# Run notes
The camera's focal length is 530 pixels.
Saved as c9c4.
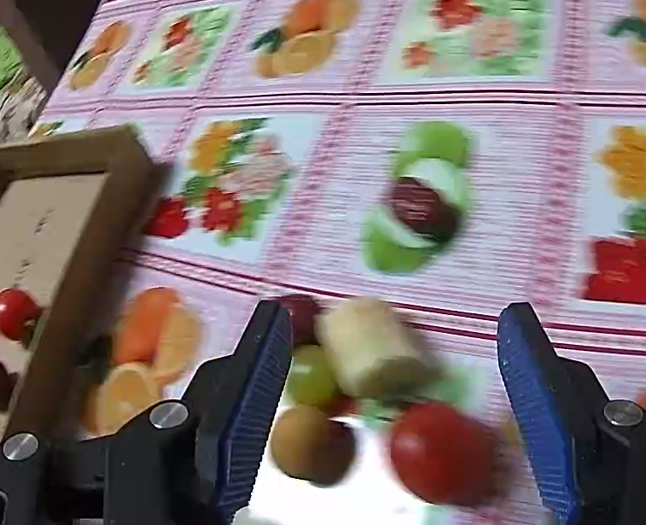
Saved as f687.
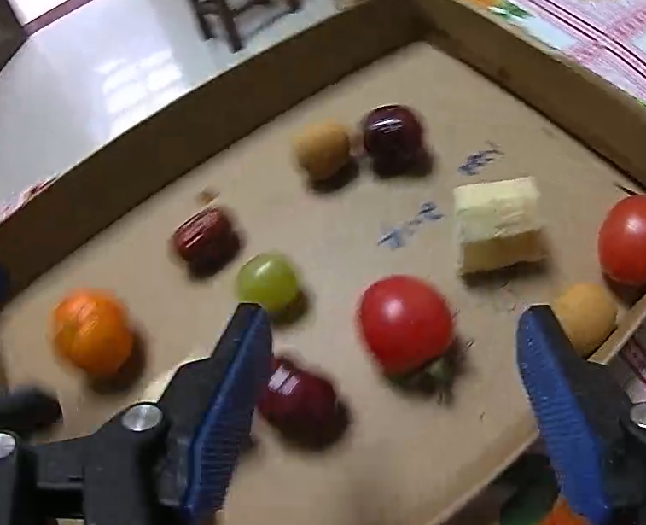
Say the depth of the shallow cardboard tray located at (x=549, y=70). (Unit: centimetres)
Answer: 21.2 centimetres
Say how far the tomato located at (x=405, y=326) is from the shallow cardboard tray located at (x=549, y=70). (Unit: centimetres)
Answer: 13.9 centimetres
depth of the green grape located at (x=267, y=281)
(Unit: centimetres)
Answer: 19.5 centimetres
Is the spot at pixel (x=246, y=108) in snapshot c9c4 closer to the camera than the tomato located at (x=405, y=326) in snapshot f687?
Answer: No
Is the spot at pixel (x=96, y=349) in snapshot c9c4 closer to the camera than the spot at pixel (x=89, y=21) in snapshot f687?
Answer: Yes
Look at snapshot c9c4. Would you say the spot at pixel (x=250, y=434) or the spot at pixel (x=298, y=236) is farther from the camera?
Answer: The spot at pixel (x=298, y=236)
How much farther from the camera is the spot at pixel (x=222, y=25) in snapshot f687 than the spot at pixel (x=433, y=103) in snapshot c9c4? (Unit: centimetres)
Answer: 143.4 centimetres
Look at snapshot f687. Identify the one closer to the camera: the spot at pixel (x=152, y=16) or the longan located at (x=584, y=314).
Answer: The longan located at (x=584, y=314)
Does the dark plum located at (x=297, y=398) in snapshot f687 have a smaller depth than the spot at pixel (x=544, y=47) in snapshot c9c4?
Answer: Yes
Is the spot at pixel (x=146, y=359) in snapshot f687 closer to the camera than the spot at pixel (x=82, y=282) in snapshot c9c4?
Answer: Yes
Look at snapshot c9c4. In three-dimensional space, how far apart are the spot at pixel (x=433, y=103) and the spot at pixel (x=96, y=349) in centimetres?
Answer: 22.9 centimetres
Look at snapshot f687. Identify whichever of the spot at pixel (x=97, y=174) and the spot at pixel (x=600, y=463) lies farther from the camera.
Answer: The spot at pixel (x=97, y=174)
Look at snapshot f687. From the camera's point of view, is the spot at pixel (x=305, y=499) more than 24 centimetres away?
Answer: No
